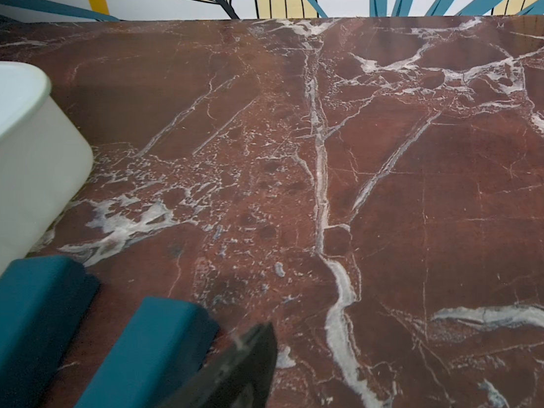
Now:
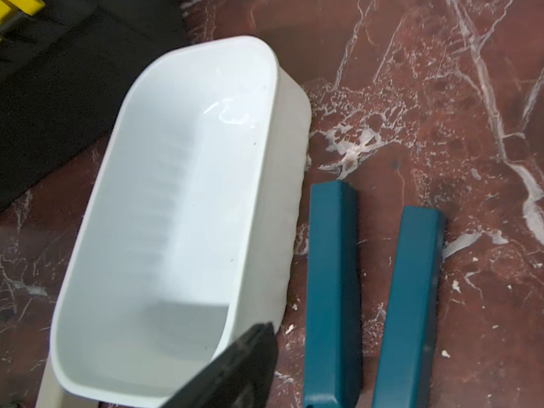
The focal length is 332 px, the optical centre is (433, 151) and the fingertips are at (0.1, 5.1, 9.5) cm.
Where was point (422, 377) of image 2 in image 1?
out of view
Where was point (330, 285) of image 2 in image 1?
out of view
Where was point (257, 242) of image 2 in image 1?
out of view
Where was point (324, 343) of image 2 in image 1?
out of view
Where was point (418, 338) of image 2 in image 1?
out of view
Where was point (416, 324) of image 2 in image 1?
out of view
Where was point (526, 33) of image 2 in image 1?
[374, 131]
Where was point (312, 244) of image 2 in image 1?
out of view
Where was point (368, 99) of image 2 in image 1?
[176, 171]
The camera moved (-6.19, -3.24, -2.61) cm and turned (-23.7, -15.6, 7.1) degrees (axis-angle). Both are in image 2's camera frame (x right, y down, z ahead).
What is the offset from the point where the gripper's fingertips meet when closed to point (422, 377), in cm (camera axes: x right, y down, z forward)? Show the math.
Match in image 1: out of view, so can't triangulate
Depth ~ 20.4 cm
Right of the camera ~ -0.7 cm
Down from the camera ~ 13.0 cm
Offset = (right, down, depth) - fingertips = (-0.7, 13.0, 20.4) - (0.1, 5.1, 9.5) = (-0.8, 7.9, 10.9) cm
If I closed now, would that point be between the fingertips? no
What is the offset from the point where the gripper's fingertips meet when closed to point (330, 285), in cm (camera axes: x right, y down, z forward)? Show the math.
Match in image 1: out of view, so can't triangulate
Depth ~ 22.6 cm
Right of the camera ~ -7.0 cm
Down from the camera ~ 8.5 cm
Offset = (right, down, depth) - fingertips = (-7.0, 8.5, 22.6) - (0.1, 5.1, 9.5) = (-7.1, 3.4, 13.1) cm
If I closed now, would that point be between the fingertips? no
